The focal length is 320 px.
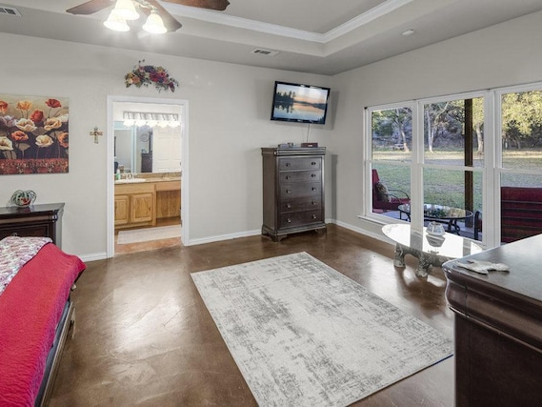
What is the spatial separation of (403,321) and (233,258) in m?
2.21

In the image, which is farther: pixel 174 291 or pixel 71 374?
pixel 174 291

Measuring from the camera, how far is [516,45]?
3.31m

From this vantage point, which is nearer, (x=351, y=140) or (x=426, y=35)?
(x=426, y=35)

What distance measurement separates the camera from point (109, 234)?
418cm

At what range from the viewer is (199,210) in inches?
189

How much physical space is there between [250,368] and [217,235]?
3073 mm

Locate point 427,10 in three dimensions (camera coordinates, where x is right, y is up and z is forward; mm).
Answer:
(1523, 1881, 3168)

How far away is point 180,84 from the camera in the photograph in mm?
4480

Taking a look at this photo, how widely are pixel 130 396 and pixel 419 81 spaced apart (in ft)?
15.1

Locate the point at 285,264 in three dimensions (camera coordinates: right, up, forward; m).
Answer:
(0.17, -0.75, 3.92)

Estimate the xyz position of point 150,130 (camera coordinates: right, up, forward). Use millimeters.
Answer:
(-2442, 1488, 6397)

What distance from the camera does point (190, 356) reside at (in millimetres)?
2184

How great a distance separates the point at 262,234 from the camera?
5260 mm

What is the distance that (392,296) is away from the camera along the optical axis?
3055 millimetres

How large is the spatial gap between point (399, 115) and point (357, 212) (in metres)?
1.65

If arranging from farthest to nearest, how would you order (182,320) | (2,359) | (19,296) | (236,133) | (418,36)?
(236,133) → (418,36) → (182,320) → (19,296) → (2,359)

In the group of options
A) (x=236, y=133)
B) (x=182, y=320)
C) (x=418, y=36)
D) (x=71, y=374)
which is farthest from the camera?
(x=236, y=133)

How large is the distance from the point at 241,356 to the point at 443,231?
8.66 ft

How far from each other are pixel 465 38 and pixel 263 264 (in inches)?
138

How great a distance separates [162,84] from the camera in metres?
4.34

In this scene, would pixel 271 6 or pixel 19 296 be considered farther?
pixel 271 6

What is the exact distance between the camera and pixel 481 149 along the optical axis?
378 centimetres
